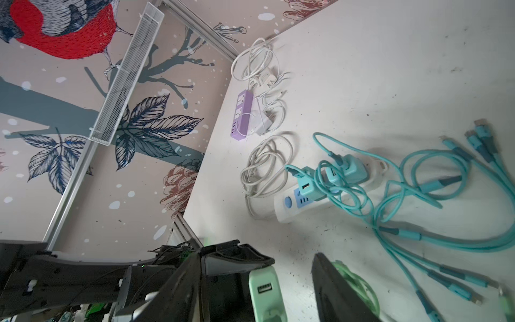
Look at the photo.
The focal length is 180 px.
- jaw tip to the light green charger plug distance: 82 millimetres
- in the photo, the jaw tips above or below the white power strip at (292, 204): below
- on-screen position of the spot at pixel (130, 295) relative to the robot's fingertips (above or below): below
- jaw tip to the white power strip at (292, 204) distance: 253 millimetres
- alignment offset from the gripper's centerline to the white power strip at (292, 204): right 70 millimetres, then down 135 millimetres
